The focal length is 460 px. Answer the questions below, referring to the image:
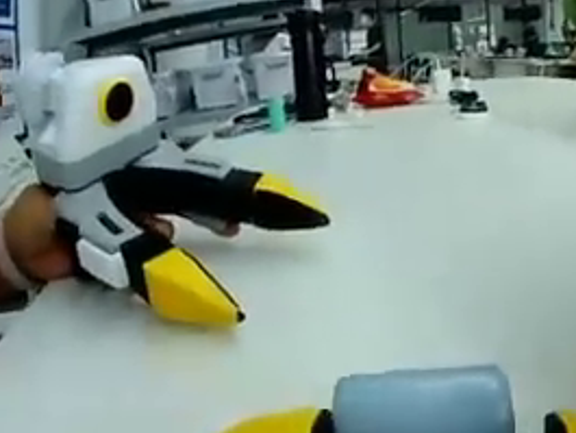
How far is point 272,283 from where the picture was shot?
0.245 meters

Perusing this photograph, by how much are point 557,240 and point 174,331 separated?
0.212 m

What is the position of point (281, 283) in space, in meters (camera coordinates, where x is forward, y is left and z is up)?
(0.245, 0.004, -0.036)

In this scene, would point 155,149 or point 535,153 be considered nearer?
point 155,149

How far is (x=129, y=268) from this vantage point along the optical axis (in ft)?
0.694

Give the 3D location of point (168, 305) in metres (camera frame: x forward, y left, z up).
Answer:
(0.208, 0.058, -0.041)

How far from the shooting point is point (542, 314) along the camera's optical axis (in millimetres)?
165

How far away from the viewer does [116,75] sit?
0.794ft

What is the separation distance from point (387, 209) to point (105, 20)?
2.504 metres

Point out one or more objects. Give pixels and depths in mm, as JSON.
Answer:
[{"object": "small grey-blue cylinder", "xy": [422, 423], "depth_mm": 98}]

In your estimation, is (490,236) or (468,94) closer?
(490,236)

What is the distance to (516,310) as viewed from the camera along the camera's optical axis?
174mm

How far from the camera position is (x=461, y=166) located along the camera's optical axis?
40.6 centimetres

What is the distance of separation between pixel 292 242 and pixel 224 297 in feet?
0.345

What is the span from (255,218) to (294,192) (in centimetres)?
3.0

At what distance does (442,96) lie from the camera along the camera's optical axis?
3.313ft

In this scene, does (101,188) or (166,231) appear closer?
(101,188)

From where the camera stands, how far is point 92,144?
0.792 ft
